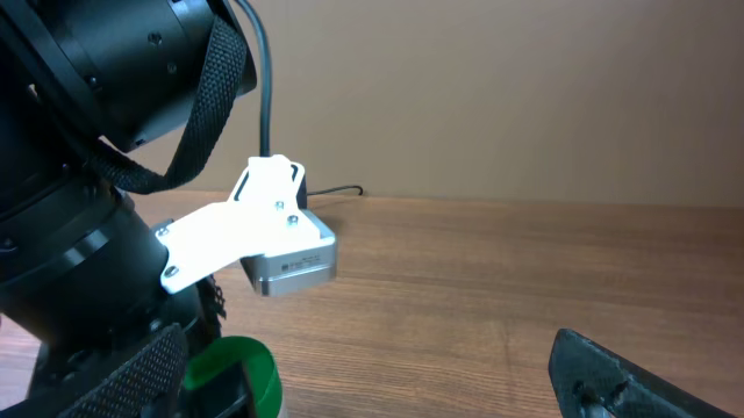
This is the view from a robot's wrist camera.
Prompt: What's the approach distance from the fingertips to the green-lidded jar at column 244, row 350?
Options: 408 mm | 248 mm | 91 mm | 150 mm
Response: 91 mm

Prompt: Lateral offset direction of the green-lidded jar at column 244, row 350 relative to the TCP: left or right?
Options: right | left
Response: left

